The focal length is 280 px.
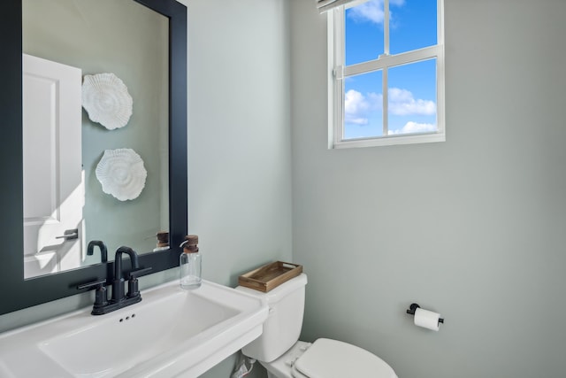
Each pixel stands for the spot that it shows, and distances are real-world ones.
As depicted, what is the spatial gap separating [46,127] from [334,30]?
1566mm

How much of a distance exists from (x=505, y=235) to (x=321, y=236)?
35.1 inches

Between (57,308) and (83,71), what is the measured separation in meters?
0.74

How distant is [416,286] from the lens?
1416mm

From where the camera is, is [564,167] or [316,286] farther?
[316,286]

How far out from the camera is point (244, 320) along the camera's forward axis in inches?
32.5

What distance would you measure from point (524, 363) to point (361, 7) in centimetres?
195

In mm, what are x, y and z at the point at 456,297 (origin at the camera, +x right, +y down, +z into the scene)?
(818, 512, 1320)

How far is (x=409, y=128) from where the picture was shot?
1.50 metres

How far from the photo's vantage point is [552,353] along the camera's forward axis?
3.73ft

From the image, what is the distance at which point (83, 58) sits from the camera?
908 mm

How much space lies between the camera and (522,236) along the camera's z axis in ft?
3.89

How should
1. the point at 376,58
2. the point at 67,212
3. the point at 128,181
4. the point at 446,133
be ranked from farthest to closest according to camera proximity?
the point at 376,58
the point at 446,133
the point at 128,181
the point at 67,212

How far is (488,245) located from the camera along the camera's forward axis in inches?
49.3

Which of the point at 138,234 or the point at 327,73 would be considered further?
the point at 327,73

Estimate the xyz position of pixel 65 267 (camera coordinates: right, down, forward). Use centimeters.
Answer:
(-66, 24, 85)

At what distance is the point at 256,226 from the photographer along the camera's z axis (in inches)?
61.7

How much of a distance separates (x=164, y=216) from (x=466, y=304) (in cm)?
140

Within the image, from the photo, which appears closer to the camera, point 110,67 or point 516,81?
point 110,67

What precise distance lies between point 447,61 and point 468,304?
114 centimetres

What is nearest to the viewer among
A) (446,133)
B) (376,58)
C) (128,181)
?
(128,181)

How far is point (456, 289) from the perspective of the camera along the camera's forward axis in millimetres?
1321

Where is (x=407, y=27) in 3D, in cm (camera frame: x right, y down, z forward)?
(67, -87, 150)
